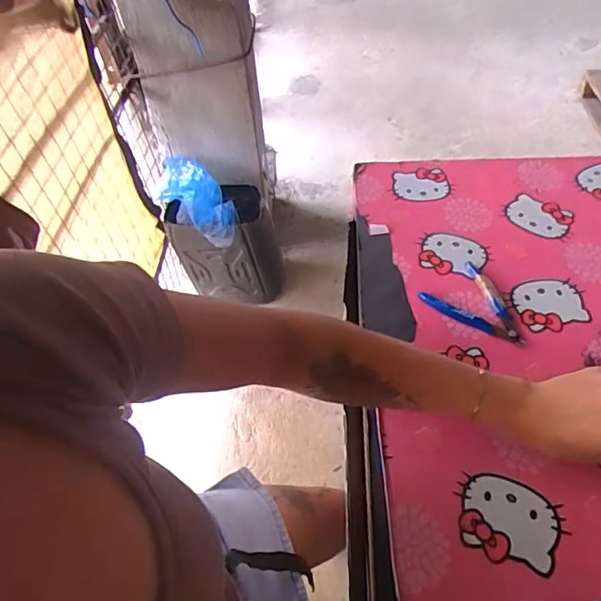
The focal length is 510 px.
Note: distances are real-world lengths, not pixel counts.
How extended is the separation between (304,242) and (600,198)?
1.319 m

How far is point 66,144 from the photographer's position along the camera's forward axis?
1.101 meters

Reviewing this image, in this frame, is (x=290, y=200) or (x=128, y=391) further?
(x=290, y=200)

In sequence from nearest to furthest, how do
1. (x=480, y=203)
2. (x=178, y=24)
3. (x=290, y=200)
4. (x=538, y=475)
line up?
(x=538, y=475) → (x=480, y=203) → (x=178, y=24) → (x=290, y=200)

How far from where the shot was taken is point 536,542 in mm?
431

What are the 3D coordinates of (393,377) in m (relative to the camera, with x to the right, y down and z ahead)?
(0.080, 0.066, 0.442)

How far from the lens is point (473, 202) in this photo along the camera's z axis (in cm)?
70.4

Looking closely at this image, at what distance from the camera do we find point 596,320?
56.8 centimetres

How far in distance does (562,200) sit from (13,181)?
0.917m

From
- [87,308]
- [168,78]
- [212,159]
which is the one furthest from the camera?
[212,159]

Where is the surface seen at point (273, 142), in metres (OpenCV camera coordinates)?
(-0.128, -0.760, 2.456)

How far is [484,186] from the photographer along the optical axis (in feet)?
2.375

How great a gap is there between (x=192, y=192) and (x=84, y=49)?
17.91 inches

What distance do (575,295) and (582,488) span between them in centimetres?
22.9

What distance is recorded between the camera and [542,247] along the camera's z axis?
2.131 feet

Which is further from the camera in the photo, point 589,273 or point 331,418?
point 331,418

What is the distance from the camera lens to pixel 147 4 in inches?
49.81

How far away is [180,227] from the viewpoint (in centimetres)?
153.3

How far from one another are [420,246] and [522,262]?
12.5cm

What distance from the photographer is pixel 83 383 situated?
0.845ft

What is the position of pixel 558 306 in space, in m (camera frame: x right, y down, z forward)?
(0.296, 0.007, 0.585)

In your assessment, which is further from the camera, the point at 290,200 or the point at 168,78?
the point at 290,200
